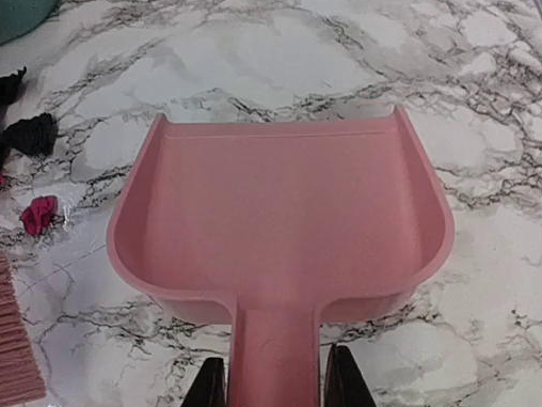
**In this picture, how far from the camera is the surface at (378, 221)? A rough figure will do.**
Approximately 6 in

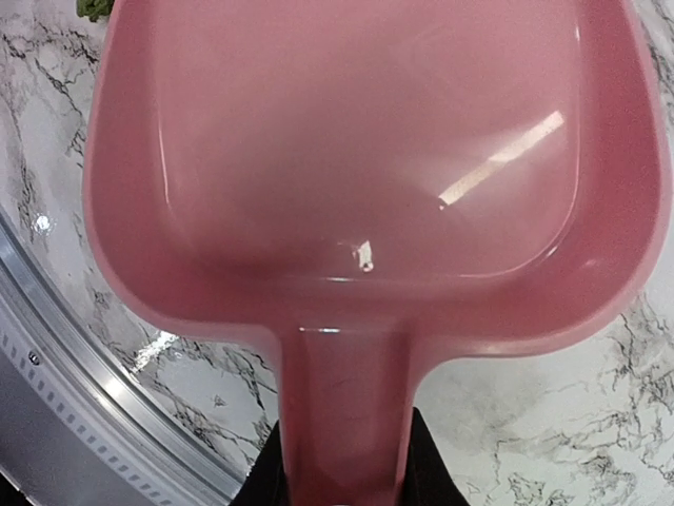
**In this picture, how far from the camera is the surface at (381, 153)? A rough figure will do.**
Approximately 4 in

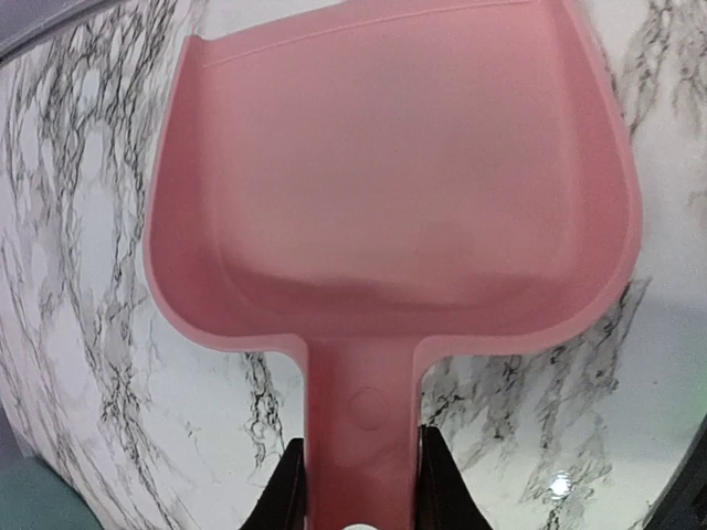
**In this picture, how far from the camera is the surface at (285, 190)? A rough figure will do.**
Approximately 5 in

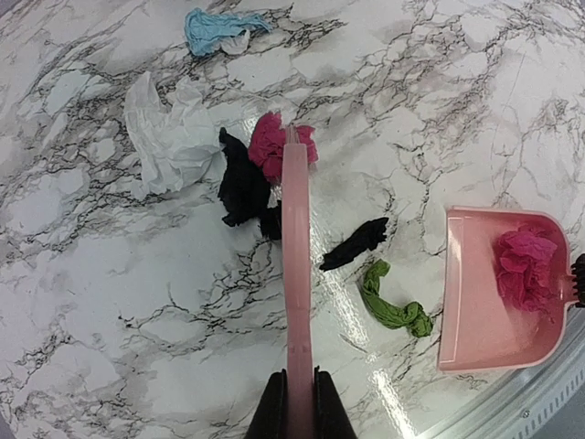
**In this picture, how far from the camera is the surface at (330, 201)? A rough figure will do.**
Approximately 9 in

